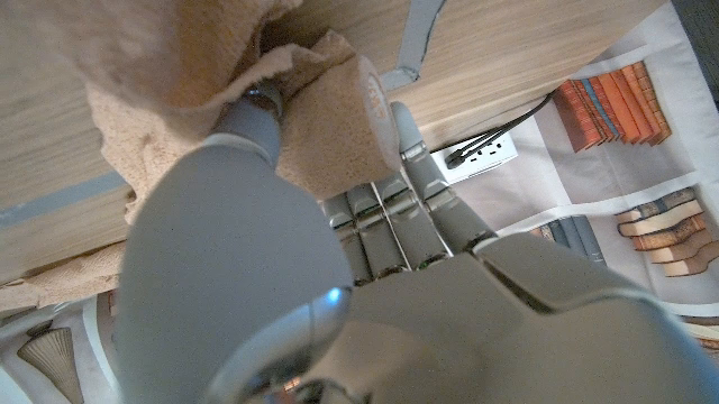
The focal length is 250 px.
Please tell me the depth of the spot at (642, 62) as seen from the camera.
Approx. 40.8 cm
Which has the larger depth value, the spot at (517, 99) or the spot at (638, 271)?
The spot at (638, 271)
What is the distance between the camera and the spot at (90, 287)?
Approx. 29.6 cm
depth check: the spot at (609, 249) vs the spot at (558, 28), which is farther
The spot at (609, 249)
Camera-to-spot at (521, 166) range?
Approx. 42.0 cm
